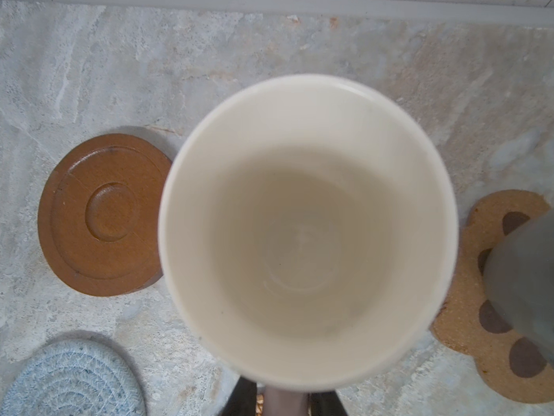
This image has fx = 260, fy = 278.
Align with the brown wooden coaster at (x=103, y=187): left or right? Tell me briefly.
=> Going by the photo, left.
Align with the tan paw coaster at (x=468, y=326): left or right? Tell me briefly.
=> Going by the photo, right.
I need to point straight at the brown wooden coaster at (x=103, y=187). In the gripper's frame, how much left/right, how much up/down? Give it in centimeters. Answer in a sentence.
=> Move the gripper 12.5 cm to the left and 2.9 cm up.
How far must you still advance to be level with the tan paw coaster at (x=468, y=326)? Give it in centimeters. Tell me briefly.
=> Around 5.8 cm to go.
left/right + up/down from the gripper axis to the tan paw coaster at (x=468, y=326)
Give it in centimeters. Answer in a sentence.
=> Aligning the claw with the tan paw coaster at (x=468, y=326) in the end effector's frame takes 11.9 cm to the right and 3.3 cm down.
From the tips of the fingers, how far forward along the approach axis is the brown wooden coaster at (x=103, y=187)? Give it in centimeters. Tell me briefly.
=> Something like 12.8 cm.
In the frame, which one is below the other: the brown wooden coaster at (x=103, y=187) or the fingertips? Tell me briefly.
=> The fingertips appear below the brown wooden coaster at (x=103, y=187) in the frame.
